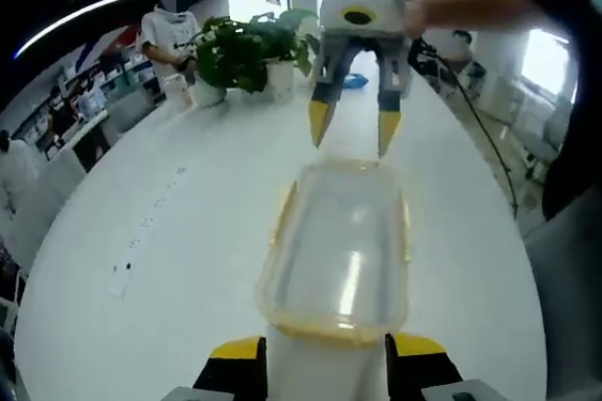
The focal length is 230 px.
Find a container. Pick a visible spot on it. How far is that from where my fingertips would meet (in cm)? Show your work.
Where the fingertips would meet: at (322, 318), depth ≈ 12.4 cm
Container: at (333, 284), depth ≈ 23.1 cm
Ahead = object depth - fingertip depth = 23.1 - 12.4 = 10.7 cm
Right of the fingertips ≈ 0.9 cm
Down from the fingertips ≈ 0.5 cm
Distance = sqrt(ahead^2 + right^2 + down^2) = sqrt(10.7^2 + 0.9^2 + 0.5^2) = 10.7 cm
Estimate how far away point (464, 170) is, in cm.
35.5
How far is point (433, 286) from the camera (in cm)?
22.6
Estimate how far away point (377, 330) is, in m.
0.200
